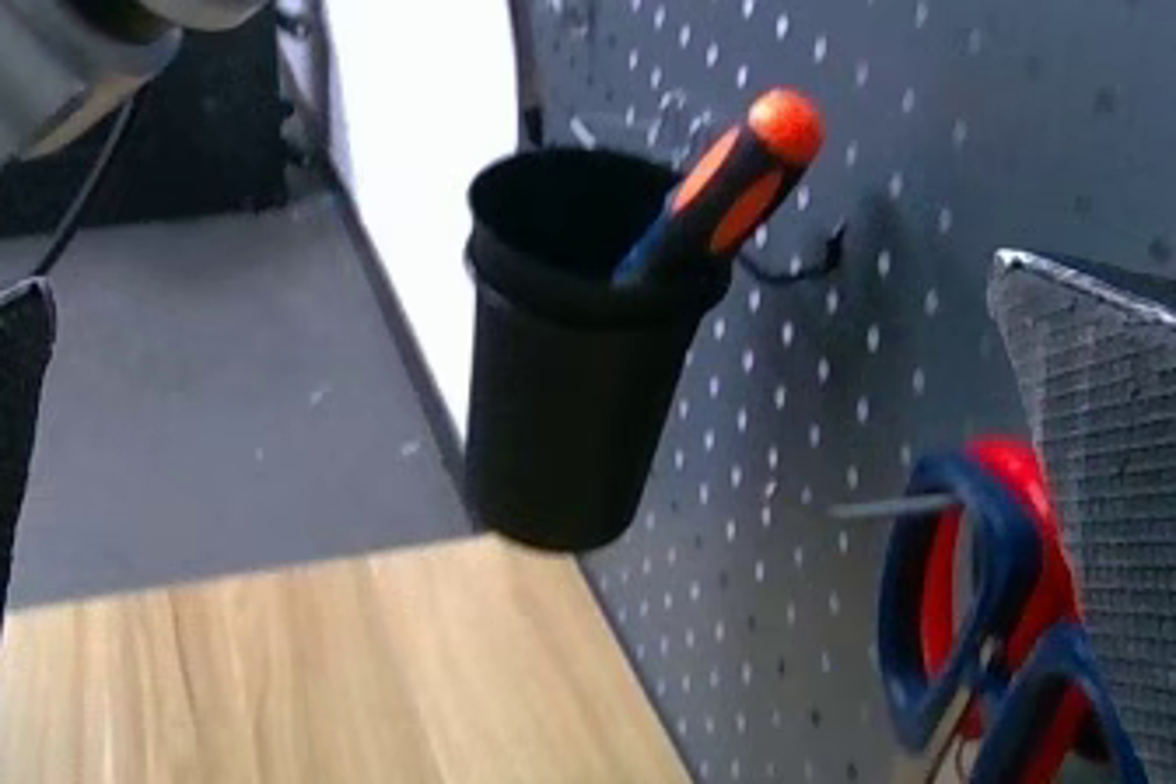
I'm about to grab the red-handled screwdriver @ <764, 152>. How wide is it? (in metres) 0.024 metres
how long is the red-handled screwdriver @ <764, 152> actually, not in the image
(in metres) 0.067 metres
